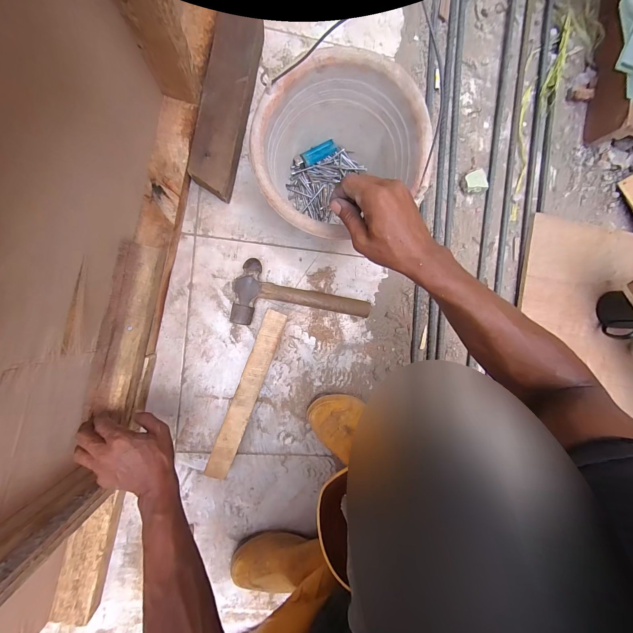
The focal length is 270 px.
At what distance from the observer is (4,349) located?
10.80 inches

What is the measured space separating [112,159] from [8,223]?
17.6cm

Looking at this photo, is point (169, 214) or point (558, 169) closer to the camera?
point (169, 214)

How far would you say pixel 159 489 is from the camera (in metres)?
0.35

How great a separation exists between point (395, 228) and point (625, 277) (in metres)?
0.65

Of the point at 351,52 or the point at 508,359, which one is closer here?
the point at 508,359

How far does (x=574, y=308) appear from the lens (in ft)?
1.91

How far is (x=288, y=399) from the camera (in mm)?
530

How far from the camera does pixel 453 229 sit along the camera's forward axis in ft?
1.86

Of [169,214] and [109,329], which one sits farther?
[169,214]

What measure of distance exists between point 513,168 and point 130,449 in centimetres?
85.5

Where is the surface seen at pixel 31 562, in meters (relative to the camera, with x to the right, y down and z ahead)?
(-0.318, 0.274, 0.303)

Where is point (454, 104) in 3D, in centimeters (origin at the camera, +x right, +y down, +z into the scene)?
(28.3, -43.5, 55.9)

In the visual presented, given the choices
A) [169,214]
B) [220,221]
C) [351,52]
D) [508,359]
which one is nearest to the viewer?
[508,359]

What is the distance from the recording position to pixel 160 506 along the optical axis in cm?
34.1

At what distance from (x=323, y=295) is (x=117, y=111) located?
39.5 centimetres

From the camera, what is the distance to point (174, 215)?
0.46m

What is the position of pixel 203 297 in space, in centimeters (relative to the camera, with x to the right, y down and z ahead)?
(-20.8, -3.5, 50.4)

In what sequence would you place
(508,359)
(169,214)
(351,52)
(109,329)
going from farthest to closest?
(169,214) → (109,329) → (351,52) → (508,359)

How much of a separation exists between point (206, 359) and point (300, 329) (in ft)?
0.60

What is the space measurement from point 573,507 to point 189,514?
0.58 meters

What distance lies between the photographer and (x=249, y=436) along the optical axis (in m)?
0.52

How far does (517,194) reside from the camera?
583mm
